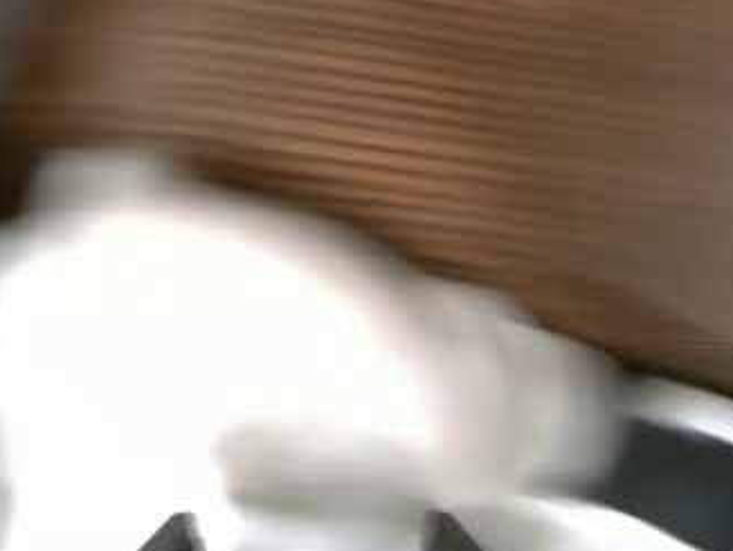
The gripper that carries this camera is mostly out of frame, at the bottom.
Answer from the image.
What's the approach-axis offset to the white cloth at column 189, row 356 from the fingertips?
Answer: roughly 3.5cm
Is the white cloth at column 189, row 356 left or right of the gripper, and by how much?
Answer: 2.1cm to the left
